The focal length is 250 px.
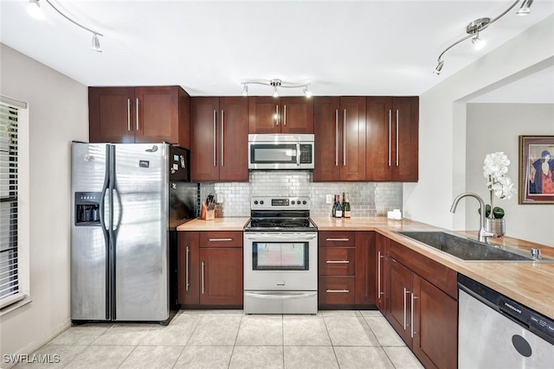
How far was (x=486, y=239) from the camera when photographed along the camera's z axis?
1.94 meters

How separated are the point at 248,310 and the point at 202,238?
2.98 ft

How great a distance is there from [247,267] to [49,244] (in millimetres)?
1777

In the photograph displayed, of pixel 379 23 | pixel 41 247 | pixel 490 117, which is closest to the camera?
pixel 379 23

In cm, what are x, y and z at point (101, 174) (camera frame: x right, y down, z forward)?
(-168, -9, 242)

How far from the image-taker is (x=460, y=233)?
7.43ft

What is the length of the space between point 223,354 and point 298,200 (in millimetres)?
1831

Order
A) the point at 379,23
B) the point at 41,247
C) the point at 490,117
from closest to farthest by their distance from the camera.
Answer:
1. the point at 379,23
2. the point at 41,247
3. the point at 490,117

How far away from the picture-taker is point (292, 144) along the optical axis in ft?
9.80

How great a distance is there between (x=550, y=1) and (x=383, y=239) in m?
1.98

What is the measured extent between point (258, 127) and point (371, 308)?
2406mm

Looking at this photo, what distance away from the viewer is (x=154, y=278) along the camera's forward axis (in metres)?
2.45

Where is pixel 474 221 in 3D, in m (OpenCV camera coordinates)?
(2.11, 0.40, 2.69)

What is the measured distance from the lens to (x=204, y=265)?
271 centimetres

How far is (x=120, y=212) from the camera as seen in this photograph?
2412 millimetres

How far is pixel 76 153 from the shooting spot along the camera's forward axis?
244 centimetres

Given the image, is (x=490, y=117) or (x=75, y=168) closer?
(x=75, y=168)

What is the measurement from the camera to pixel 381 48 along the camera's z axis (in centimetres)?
194

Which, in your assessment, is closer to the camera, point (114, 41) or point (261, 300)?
point (114, 41)

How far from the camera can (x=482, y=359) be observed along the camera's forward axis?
1.29m

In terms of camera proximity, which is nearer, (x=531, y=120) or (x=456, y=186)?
(x=456, y=186)

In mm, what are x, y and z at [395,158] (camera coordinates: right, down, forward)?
(1419, -312, 3025)

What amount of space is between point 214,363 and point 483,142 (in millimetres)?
3514
